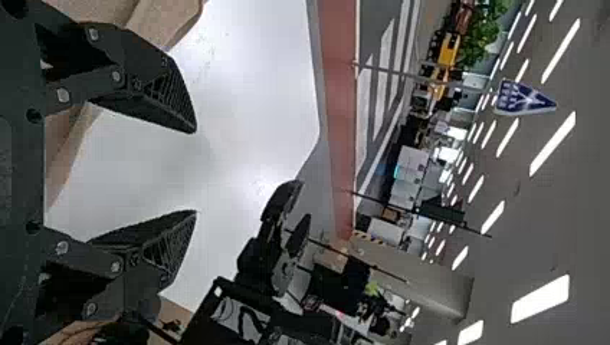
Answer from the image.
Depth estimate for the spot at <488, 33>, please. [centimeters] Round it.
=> about 1012 centimeters
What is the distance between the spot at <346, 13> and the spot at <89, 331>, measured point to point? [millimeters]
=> about 3081 millimeters
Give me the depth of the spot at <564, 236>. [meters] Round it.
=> about 3.61 meters
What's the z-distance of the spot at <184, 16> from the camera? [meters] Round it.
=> about 0.39 meters
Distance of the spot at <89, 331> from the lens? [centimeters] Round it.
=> about 129 centimeters
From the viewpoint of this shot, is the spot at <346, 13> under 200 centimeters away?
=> no
